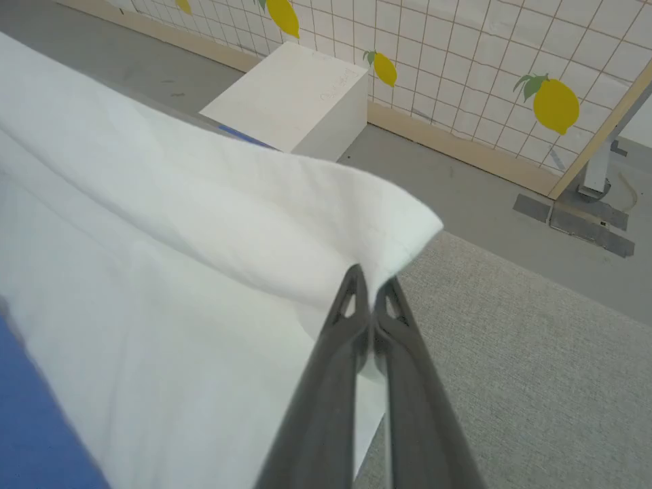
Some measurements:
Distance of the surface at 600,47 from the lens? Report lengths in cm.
44.3 cm.
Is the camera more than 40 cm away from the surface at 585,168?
Yes.
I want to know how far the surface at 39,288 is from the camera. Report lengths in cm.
23.7 cm.
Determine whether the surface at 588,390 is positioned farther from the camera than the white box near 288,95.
No.
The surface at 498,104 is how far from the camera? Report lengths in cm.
60.3 cm.
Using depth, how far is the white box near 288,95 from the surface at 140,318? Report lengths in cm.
59.2 cm.
